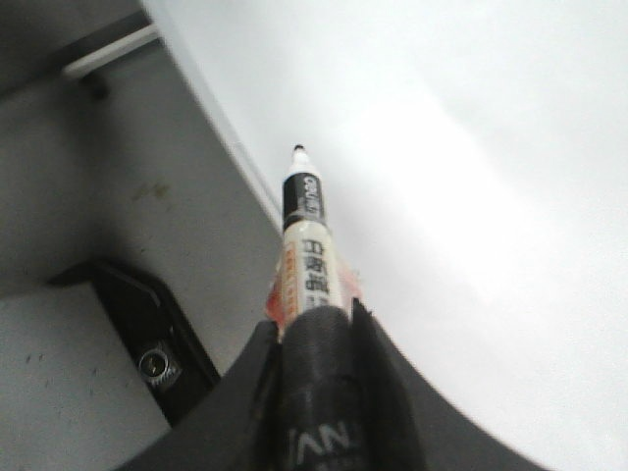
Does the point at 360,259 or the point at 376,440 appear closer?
the point at 376,440

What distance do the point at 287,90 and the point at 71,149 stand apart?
0.924 m

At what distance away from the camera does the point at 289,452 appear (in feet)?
0.220

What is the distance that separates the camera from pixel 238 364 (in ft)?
0.303

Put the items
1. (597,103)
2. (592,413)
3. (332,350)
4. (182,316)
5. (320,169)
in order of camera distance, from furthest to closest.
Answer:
1. (182,316)
2. (320,169)
3. (592,413)
4. (597,103)
5. (332,350)

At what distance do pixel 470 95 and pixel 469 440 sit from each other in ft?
0.830

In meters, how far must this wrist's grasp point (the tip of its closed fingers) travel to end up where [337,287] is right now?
0.017

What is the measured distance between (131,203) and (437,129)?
94.8 centimetres

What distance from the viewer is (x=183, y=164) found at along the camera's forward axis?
1.145 m

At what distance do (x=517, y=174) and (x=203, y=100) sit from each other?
0.298 meters

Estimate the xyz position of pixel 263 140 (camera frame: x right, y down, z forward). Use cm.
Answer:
(-4.2, -7.3, 42.4)

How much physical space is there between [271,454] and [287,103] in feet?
1.149

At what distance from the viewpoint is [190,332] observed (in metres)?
1.038

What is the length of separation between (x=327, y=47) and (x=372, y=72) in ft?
0.142

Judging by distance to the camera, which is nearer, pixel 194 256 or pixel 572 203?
pixel 572 203

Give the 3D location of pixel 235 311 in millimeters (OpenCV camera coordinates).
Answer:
(-166, 194, 1074)

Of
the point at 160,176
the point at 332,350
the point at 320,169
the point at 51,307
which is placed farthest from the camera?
the point at 160,176

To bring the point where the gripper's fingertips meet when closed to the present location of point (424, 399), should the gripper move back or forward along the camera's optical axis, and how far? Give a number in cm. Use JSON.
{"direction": "back", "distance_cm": 4.0}

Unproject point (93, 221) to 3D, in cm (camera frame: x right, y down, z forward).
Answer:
(-49.1, -0.7, 109.9)

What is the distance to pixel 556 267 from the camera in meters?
0.282

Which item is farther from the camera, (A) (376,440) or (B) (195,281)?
(B) (195,281)

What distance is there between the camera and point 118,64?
1.186m

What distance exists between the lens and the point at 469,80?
0.284 m

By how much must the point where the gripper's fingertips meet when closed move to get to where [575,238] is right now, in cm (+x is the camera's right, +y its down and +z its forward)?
(14.4, -2.4, 15.4)

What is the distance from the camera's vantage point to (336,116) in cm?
35.8

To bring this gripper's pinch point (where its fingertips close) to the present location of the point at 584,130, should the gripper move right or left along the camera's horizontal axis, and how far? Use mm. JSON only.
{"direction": "right", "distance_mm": 139}

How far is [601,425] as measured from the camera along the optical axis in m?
0.296
